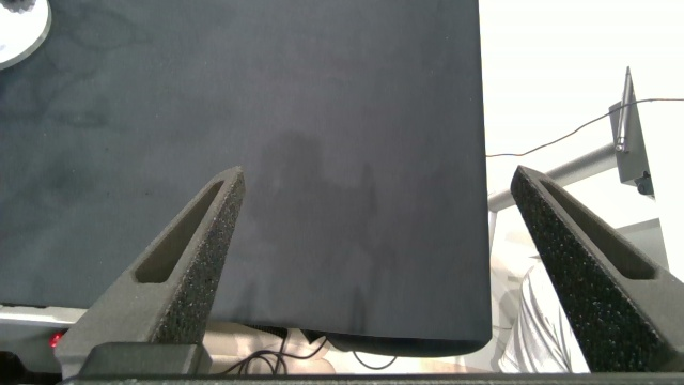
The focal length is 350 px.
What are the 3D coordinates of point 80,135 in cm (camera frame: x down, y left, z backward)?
(-5.5, 25.2, -32.6)

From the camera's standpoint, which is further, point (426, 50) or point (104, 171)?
point (426, 50)

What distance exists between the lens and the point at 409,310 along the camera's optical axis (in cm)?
35.5

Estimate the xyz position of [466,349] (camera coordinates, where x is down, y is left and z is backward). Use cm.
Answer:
(16.7, -12.8, -37.1)

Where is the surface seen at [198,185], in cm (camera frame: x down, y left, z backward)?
(-0.8, 14.6, -33.9)

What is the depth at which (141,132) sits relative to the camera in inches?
13.40

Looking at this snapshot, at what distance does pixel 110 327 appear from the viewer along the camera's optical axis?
65 mm

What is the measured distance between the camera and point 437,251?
38.1cm

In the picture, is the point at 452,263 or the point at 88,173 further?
the point at 452,263

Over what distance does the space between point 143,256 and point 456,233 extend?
1.169ft

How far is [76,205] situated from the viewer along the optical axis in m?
0.308

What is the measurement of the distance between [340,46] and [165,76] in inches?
7.99

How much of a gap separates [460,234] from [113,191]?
35.5 centimetres

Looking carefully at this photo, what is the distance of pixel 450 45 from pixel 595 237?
0.444 metres

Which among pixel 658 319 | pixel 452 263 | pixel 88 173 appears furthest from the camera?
pixel 452 263

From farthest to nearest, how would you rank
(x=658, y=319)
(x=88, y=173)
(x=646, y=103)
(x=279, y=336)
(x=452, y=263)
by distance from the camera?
(x=279, y=336)
(x=646, y=103)
(x=452, y=263)
(x=88, y=173)
(x=658, y=319)

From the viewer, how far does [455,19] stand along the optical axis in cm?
49.0

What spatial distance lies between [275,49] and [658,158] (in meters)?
0.609

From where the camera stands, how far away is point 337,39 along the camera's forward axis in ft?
1.411

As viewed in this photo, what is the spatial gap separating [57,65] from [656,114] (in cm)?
83.0

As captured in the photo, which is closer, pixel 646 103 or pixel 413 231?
pixel 413 231

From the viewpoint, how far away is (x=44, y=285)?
285mm

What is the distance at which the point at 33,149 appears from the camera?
1.026ft
